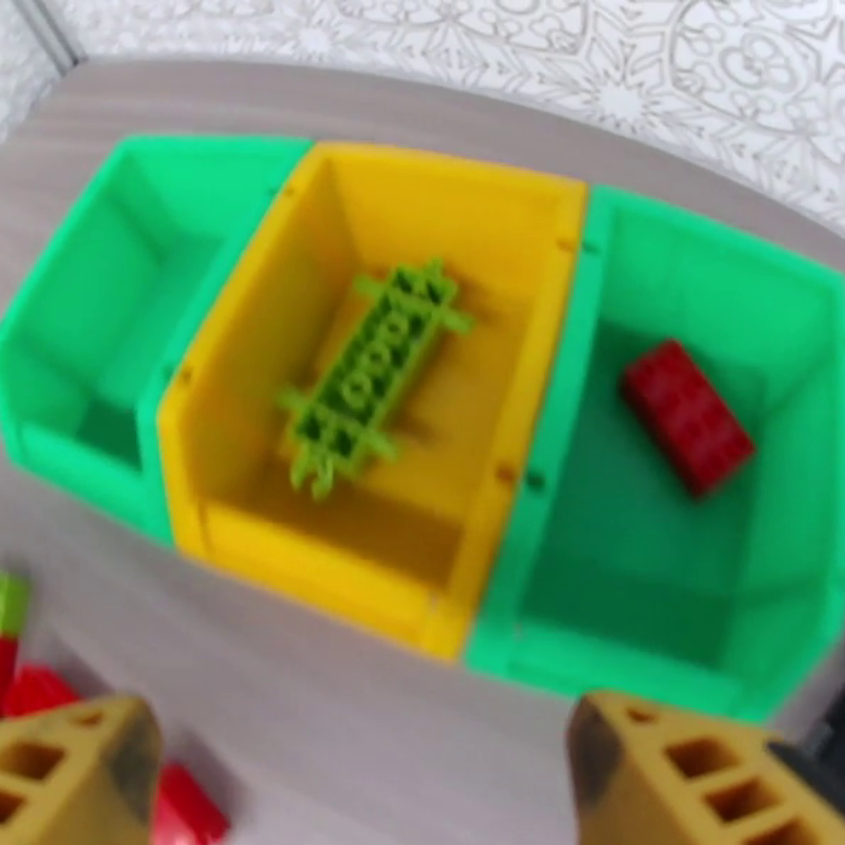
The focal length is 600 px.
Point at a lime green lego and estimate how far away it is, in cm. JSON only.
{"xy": [337, 433], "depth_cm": 24.3}
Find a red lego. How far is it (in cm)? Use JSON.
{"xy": [665, 388], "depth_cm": 22.7}
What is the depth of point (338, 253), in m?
0.272
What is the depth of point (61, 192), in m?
0.392
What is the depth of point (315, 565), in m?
0.206
